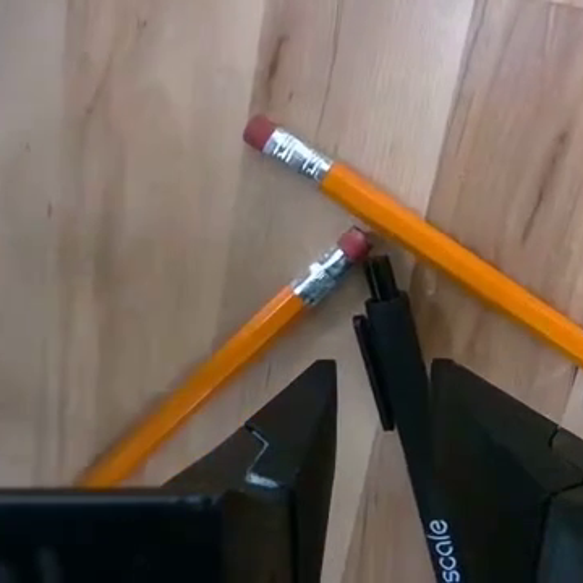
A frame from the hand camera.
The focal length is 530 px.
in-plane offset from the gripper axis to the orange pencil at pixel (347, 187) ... 10 mm to the left, 39 mm up
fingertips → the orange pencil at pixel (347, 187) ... 44 mm
